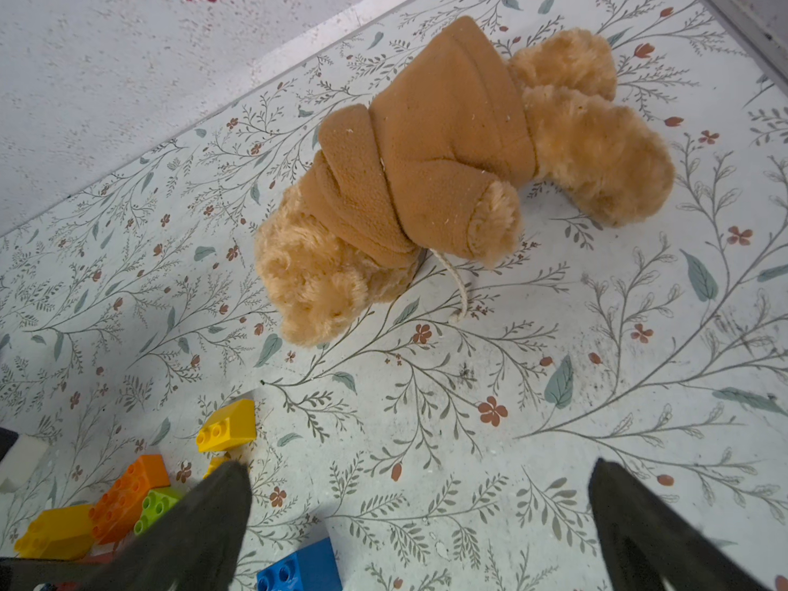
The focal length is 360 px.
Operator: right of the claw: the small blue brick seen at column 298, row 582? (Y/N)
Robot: N
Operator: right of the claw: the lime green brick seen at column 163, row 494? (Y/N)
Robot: N
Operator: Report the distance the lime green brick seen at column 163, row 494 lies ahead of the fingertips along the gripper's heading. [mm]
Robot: 130mm
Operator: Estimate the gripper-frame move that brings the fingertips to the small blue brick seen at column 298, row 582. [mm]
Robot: left: 77mm, down: 166mm, forward: 57mm
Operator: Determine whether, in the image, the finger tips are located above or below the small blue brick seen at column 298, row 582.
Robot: above
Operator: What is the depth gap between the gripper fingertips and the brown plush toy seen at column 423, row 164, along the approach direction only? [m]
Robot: 0.155m
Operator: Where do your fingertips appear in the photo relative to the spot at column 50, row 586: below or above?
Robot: above
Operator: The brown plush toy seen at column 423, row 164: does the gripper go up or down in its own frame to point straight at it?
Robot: up
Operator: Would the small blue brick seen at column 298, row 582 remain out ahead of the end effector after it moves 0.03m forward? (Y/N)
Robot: Y
